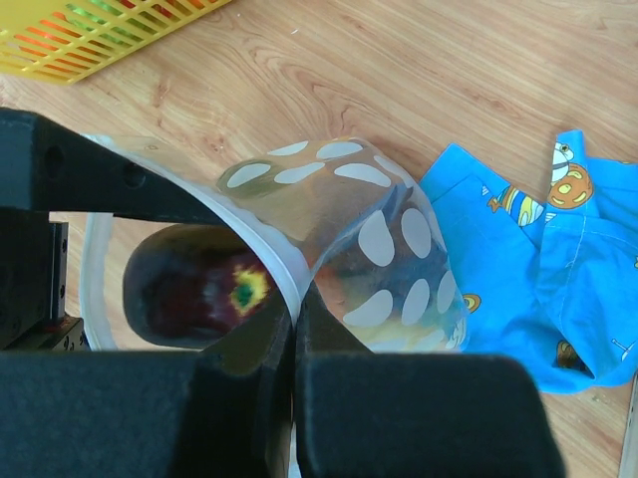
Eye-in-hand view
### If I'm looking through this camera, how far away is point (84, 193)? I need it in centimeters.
10.2 centimeters.

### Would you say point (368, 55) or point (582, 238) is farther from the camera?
Point (368, 55).

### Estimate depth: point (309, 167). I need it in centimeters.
21.8 centimeters.

